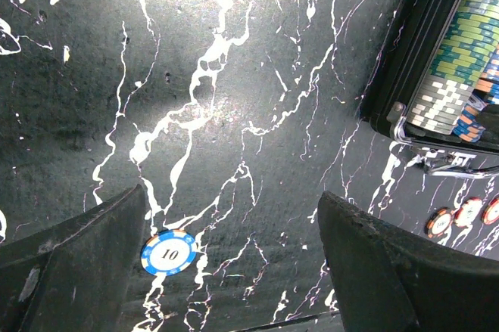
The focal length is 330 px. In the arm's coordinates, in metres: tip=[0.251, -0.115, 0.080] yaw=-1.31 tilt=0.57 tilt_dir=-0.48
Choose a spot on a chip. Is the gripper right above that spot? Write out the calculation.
Chip: pixel (167, 256)
Going straight down, the gripper lands at: (187, 138)
Error right in the picture: about -0.021 m
Error up in the picture: about -0.089 m
Picture right, in the arm's axes = (cos(yaw), sin(yaw)) = (cos(-1.31), sin(-1.31)) = (0.258, -0.966)
Picture up, in the arm's axes = (-sin(yaw), cos(yaw)) = (0.966, 0.258)
Move = error right * picture right + error up * picture up = -0.021 * (0.258, -0.966) + (-0.089) * (0.966, 0.258) = (-0.091, -0.003) m
Goal = tip + move = (0.251, -0.115) + (-0.091, -0.003) = (0.160, -0.118) m
Distance to move = sqrt((-0.091)^2 + (-0.003)^2) = 0.091 m
Lined up (within 0.02 m)? 0.091 >= 0.02, so no
